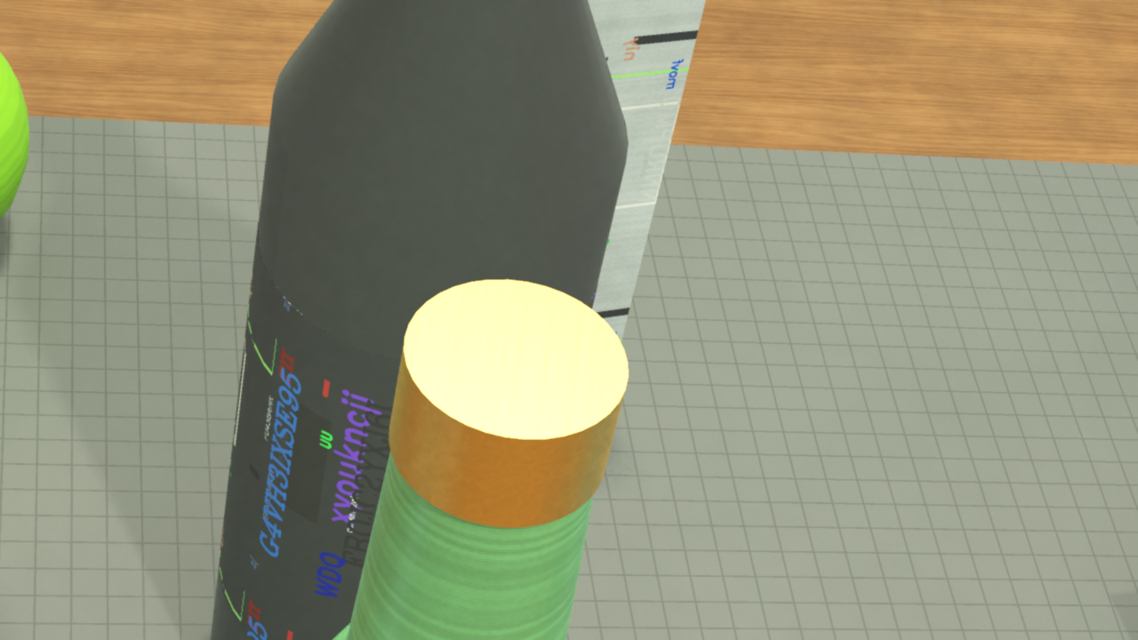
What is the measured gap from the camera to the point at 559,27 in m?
0.542

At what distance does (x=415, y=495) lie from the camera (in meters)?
0.364

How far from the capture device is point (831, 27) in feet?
7.325

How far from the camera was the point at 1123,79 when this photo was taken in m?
2.247

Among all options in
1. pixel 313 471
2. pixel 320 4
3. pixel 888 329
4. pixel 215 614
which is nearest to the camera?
pixel 313 471

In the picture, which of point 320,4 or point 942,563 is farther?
point 320,4

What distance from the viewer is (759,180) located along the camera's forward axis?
0.874 meters

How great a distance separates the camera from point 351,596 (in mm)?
624

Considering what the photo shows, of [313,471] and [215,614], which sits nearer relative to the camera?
[313,471]

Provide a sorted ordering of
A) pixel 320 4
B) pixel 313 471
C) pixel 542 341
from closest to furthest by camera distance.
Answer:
pixel 542 341 < pixel 313 471 < pixel 320 4

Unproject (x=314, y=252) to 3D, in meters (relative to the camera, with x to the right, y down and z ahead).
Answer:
(-0.053, -0.014, 0.564)

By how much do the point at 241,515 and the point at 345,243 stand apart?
0.343 ft

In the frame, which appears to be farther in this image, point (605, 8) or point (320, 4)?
point (320, 4)

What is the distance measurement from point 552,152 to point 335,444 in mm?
89

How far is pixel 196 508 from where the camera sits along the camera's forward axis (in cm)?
73.3

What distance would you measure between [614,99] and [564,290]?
0.042m

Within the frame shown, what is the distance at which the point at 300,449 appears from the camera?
0.601 m

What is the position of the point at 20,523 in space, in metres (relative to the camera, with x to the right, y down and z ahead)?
(-0.145, 0.054, 0.719)

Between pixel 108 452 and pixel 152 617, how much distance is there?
60 mm

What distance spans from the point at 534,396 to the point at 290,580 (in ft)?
0.937

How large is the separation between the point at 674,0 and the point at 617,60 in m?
0.022

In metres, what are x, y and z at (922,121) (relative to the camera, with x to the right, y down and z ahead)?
(0.281, -0.158, 2.160)

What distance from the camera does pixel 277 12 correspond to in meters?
2.126
